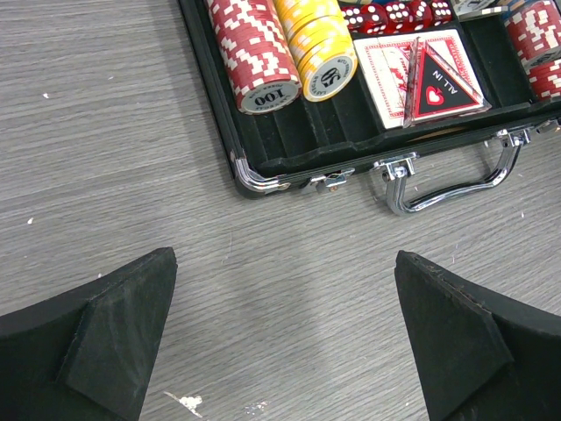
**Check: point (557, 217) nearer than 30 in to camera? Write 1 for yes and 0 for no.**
1

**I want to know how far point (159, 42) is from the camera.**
9.6 in

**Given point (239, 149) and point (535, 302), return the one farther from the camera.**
Point (535, 302)

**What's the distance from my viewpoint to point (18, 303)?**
7.5 in

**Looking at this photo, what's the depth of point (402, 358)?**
9.3 in

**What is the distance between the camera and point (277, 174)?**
8.1 in

